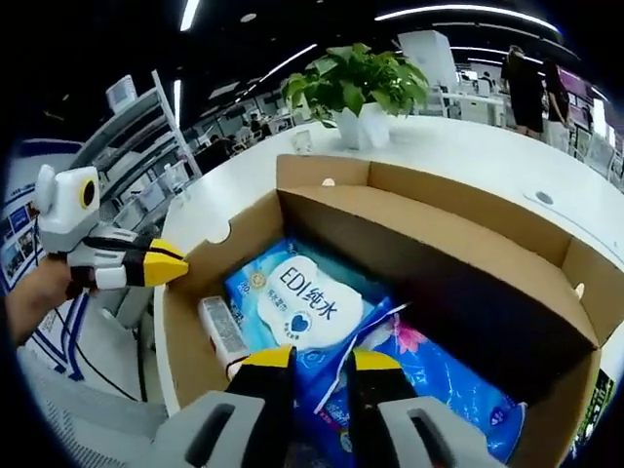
### I'm trying to figure out if the point at 185,212 or the point at 364,202 is closer to the camera. Which? Reply in plain English.
The point at 364,202 sits closer.

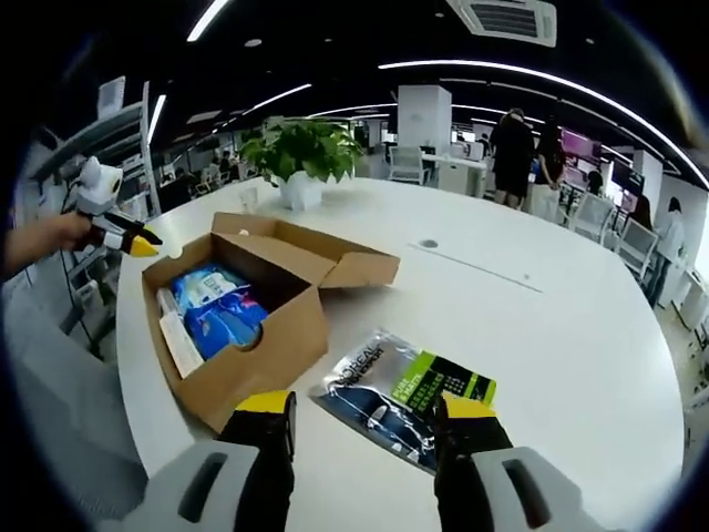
### I'm trying to figure out if the point at 271,315 or the point at 294,239 is closer to the camera. Which? Reply in plain English.
The point at 271,315 sits closer.

